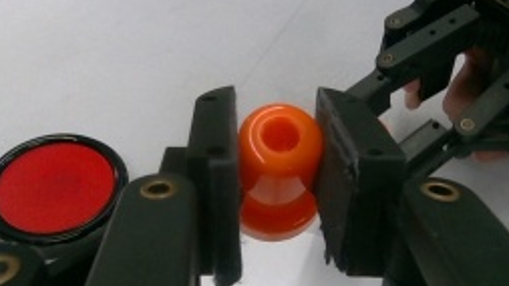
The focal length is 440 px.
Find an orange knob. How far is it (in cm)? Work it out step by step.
Pixel: (278, 131)
Edge pixels: (280, 105), (280, 238)
Size in pixels = 238 - 105 = 133 px
True size ≈ 3.2 cm
Depth = focal length × true size / size in pixels = 440 × 3.2 / 133 = 10.6 cm
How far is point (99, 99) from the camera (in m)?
0.272
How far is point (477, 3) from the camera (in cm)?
19.2
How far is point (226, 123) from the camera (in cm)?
8.9
